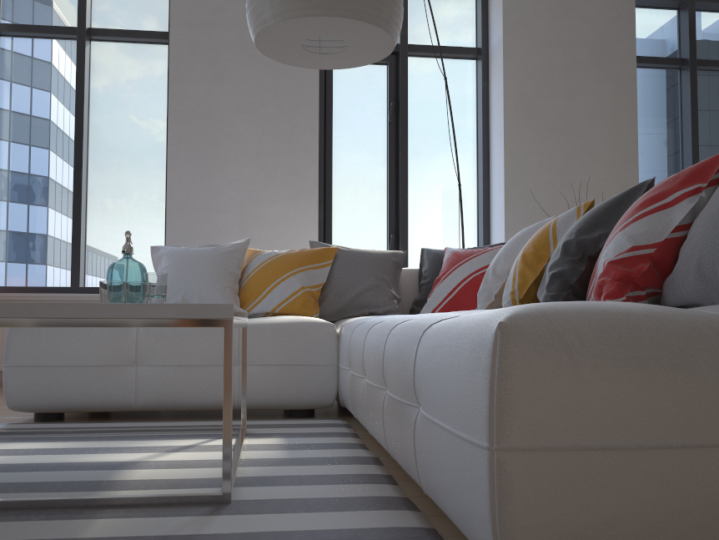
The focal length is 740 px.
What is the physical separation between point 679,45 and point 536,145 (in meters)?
1.74

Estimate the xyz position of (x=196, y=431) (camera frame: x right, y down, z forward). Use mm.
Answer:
(-583, 576, 2644)

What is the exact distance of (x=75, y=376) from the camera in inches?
117

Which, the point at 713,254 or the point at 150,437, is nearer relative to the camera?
the point at 713,254

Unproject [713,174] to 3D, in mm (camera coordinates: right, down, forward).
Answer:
(865, -232, 1804)

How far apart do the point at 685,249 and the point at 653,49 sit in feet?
15.6

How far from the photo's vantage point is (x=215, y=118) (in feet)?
16.3

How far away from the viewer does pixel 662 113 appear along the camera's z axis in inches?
231

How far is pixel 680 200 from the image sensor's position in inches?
72.8

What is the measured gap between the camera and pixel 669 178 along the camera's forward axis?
1932 millimetres

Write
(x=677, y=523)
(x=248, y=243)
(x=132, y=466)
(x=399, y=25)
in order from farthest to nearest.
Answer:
(x=248, y=243), (x=399, y=25), (x=132, y=466), (x=677, y=523)

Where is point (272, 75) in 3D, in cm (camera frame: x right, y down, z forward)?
(-59, -132, 504)

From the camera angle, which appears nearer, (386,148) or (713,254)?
(713,254)

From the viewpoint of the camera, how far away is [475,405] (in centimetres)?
104

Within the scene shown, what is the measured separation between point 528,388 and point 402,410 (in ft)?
2.08

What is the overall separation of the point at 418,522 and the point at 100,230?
14.3 feet

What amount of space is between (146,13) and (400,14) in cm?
329

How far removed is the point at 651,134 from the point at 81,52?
4.32 meters

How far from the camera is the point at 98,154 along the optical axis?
5.32 meters

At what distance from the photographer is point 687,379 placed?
1018mm

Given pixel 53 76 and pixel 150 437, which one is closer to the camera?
pixel 150 437

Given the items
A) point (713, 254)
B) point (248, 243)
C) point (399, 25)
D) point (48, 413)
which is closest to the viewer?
point (713, 254)

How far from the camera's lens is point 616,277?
187cm
